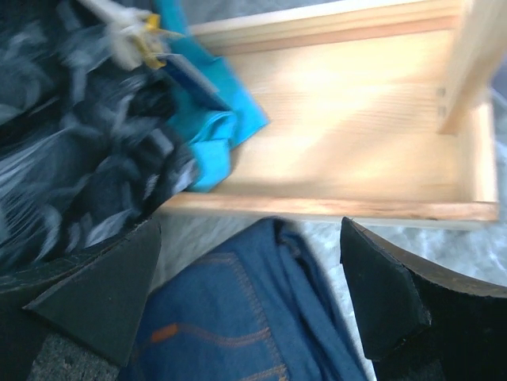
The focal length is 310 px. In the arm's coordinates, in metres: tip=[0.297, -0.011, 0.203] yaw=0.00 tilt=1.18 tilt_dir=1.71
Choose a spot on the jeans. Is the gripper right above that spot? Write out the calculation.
Jeans: at (250, 313)
Where the gripper would land: (317, 256)
Gap right in the image ≈ -0.062 m
Gap up in the image ≈ -0.055 m
Image right, in the arm's axes = (cos(yaw), sin(yaw)) = (cos(0.00), sin(0.00)) = (1.000, 0.000)
Image up, in the arm's axes = (-sin(yaw), cos(yaw)) = (0.000, 1.000)
Move = gap right · image right + gap up · image up = -0.062 · (1.000, 0.000) + (-0.055) · (0.000, 1.000) = (-0.062, -0.055) m
Goal = tip + move = (0.297, -0.011) + (-0.062, -0.055) = (0.235, -0.066) m
Distance to move = √((-0.062)² + (-0.055)²) = 0.083 m
Lined up (within 0.02 m)? 0.083 ≥ 0.02, so no
